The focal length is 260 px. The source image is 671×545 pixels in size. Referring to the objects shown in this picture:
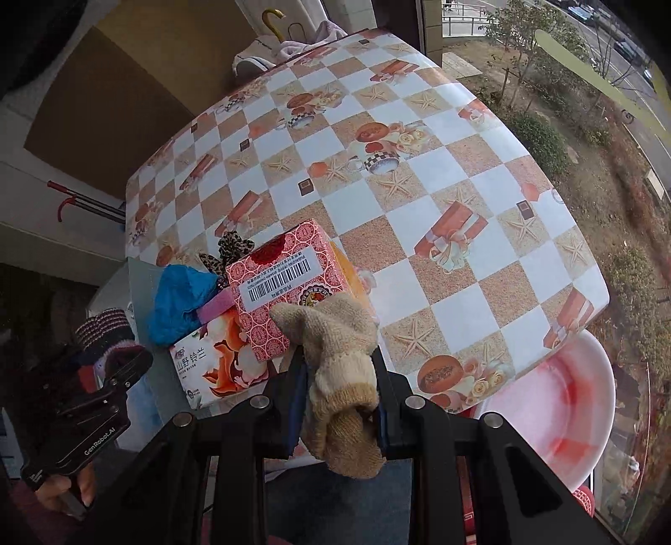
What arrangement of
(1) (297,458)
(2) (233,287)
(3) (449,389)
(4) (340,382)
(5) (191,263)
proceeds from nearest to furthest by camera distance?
(4) (340,382) → (2) (233,287) → (3) (449,389) → (1) (297,458) → (5) (191,263)

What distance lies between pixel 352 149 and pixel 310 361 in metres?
0.341

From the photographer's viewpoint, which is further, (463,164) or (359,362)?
(463,164)

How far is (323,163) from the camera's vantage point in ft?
1.158

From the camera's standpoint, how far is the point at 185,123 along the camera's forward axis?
1.970 ft

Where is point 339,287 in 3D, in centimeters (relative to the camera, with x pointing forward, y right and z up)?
(15.9, 0.1, -0.1)

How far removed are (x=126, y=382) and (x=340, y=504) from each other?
0.310 meters

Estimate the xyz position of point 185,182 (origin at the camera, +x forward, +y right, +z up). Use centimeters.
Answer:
(42.7, -30.7, 20.9)

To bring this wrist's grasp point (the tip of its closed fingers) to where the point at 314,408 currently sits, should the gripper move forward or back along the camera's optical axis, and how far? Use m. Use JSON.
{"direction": "back", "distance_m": 0.048}

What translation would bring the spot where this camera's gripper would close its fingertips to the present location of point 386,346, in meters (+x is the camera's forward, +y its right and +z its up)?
(0.160, 0.055, -0.033)

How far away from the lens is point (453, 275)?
28.5cm

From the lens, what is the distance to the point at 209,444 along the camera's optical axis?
62 mm

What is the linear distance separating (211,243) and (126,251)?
0.297 m

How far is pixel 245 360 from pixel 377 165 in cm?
30.2

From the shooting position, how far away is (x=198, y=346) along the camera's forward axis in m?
0.279

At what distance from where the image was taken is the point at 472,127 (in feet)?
0.995

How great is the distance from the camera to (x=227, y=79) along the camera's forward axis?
0.614m

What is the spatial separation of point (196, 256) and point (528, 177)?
530 mm

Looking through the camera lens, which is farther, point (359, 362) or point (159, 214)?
point (159, 214)

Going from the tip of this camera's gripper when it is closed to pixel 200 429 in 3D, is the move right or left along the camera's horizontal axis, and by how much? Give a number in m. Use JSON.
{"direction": "left", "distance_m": 0.046}

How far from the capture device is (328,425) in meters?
0.084

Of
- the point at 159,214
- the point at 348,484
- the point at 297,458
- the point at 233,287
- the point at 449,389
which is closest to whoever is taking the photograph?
the point at 233,287

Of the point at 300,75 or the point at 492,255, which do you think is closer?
the point at 492,255

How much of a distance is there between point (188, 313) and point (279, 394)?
28.5 centimetres

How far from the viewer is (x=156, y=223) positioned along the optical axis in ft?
1.419

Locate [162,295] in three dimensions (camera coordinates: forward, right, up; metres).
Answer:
(0.287, -0.233, -0.012)

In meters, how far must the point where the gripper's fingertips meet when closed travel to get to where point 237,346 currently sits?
0.177
